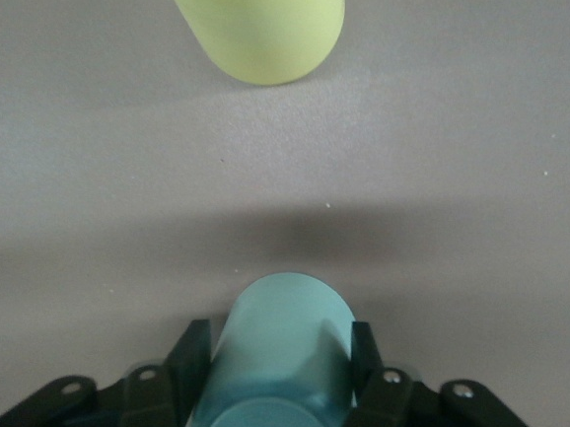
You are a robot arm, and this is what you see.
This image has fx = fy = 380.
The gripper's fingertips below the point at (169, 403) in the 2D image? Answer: no
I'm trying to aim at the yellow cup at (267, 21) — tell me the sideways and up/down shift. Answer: left 0.3 centimetres, up 12.5 centimetres
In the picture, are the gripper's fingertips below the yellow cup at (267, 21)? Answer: yes
